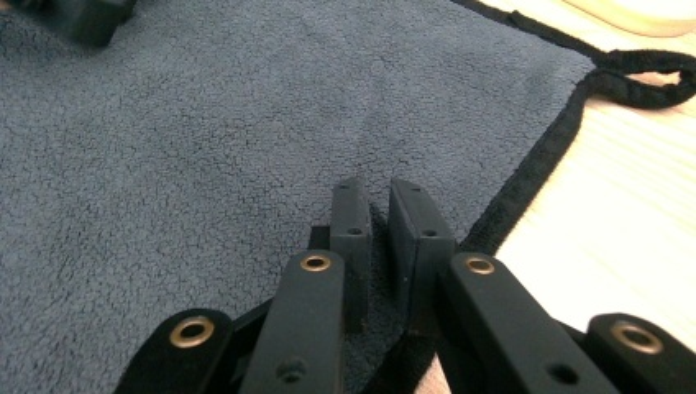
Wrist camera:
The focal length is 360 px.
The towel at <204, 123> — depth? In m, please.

0.116

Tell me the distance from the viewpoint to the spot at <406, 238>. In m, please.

0.081

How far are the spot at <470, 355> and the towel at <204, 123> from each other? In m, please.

0.101

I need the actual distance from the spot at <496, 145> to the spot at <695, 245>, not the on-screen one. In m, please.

0.080

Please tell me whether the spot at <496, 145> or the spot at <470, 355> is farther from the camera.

spot at <496, 145>

